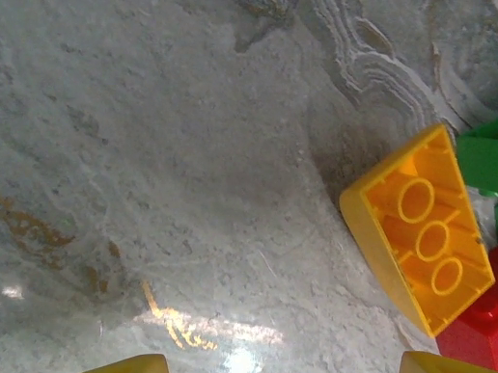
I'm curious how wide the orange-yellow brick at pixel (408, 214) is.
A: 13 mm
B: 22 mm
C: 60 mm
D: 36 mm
D
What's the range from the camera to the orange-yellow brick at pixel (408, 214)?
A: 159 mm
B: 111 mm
B
